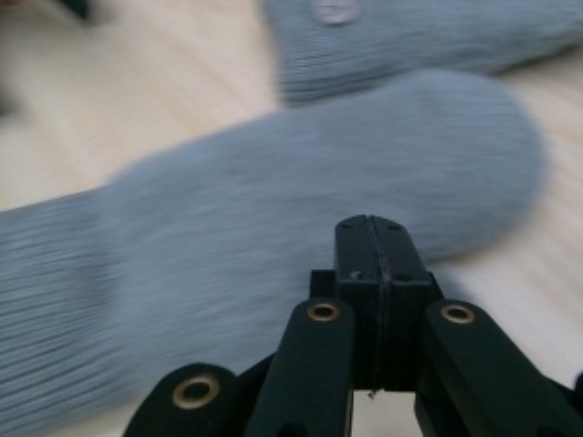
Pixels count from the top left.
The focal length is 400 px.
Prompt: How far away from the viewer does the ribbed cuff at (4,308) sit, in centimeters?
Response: It's roughly 16.5 centimeters from the lens.

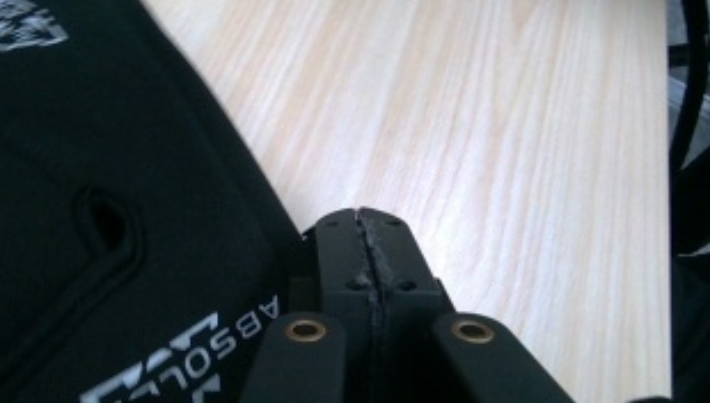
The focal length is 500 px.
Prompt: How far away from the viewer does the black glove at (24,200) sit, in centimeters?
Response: It's roughly 9.2 centimeters from the lens.

